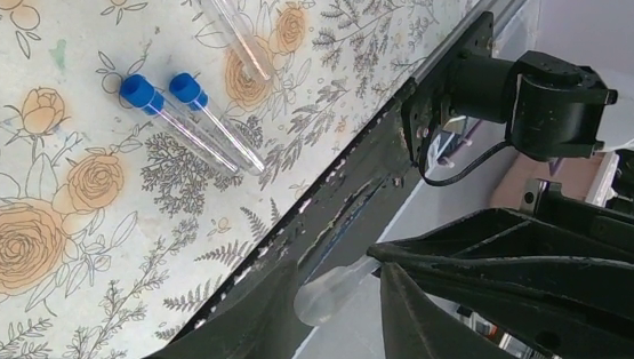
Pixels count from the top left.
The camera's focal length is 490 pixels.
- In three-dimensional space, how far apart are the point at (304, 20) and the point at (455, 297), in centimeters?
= 19.8
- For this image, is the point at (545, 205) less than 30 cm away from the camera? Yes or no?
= yes
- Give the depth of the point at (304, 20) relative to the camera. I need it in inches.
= 12.4
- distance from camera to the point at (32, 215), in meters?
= 0.210
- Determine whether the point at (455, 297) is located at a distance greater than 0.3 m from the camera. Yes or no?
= no
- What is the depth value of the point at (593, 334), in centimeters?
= 18.2
